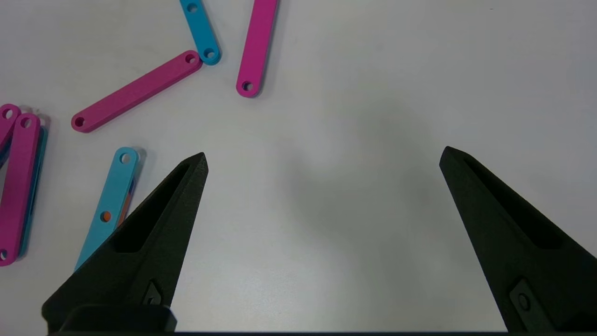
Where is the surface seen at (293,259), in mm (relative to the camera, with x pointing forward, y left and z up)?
(244, 6, -70)

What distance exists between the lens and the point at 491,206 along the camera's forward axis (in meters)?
0.09

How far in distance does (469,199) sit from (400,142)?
161 mm

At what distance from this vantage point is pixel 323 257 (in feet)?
0.80

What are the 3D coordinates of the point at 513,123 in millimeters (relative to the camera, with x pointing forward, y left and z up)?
(256, -181, 41)

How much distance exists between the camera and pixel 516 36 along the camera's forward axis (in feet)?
0.89

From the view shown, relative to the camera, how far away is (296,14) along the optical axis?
28.4cm

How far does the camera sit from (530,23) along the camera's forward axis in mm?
271

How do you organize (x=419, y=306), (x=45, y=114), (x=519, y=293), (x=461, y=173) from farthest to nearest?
(x=45, y=114) > (x=419, y=306) > (x=461, y=173) > (x=519, y=293)

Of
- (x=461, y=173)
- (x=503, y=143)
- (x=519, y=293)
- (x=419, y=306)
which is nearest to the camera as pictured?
(x=519, y=293)

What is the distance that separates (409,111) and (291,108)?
4.01 inches

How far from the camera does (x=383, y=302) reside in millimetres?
234

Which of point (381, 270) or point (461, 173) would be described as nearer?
point (461, 173)

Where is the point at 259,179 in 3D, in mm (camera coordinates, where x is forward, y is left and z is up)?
(257, 35, -7)

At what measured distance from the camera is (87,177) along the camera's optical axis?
0.27 m

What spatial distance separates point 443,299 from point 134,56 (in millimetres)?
341

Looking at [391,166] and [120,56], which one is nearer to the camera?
[391,166]

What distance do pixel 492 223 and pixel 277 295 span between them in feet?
0.61

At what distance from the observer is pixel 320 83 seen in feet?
0.89

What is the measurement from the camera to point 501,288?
87 millimetres

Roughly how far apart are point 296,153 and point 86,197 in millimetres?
187

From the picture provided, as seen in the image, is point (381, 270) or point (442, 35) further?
point (442, 35)

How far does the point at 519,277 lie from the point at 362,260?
167 millimetres
